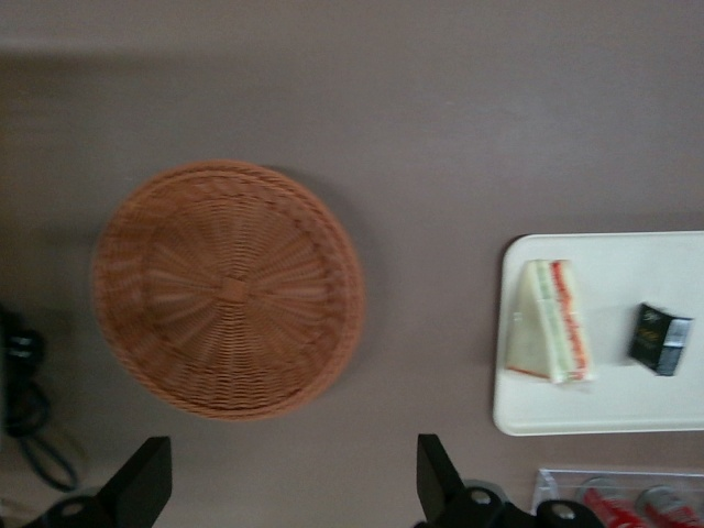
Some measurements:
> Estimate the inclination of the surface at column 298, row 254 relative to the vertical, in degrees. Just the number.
87
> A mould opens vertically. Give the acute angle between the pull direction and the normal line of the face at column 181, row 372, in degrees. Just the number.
38
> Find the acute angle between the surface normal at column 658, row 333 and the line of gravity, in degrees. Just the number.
90
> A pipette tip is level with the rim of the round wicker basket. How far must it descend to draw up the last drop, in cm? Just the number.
4
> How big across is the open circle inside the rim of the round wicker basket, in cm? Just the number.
27
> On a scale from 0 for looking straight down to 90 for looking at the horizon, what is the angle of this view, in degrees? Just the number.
11
